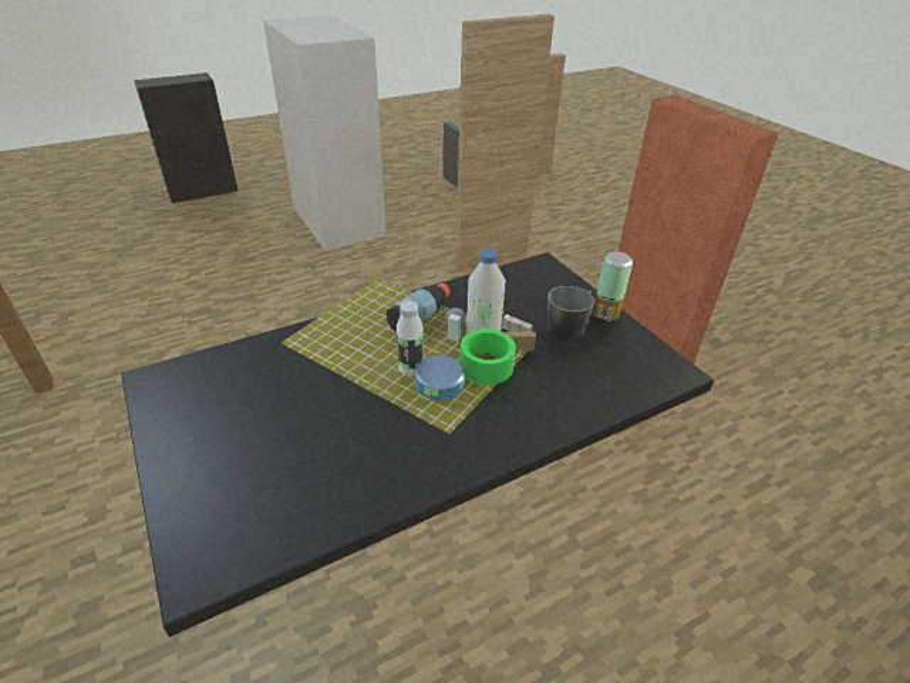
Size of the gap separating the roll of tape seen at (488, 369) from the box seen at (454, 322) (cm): 3.9
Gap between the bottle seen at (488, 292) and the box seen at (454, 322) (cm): 1.2
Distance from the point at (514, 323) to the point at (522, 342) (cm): 5.5
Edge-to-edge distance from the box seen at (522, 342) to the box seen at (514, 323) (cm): 2.0
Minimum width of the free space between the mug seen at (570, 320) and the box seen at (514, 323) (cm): 3.6
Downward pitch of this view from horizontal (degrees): 39
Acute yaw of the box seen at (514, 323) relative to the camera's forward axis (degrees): 56
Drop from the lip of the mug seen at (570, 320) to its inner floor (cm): 6.4
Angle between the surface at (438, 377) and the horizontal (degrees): 1
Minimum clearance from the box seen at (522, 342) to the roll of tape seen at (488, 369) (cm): 1.2
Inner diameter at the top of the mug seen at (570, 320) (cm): 8.3
